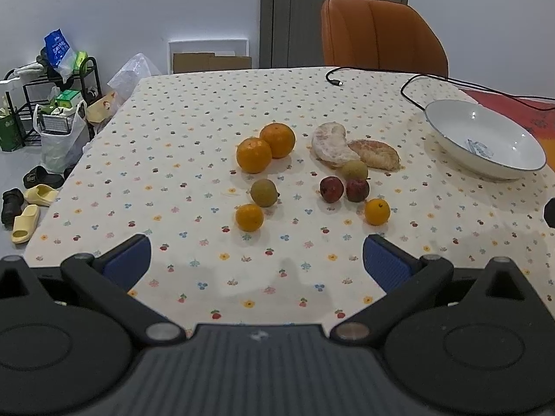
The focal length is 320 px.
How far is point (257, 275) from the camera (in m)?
0.243
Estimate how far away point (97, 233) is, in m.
0.270
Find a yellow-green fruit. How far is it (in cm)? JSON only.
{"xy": [263, 193], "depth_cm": 30.1}
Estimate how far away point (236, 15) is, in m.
1.669
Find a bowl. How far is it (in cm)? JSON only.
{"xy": [480, 138], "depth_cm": 42.9}
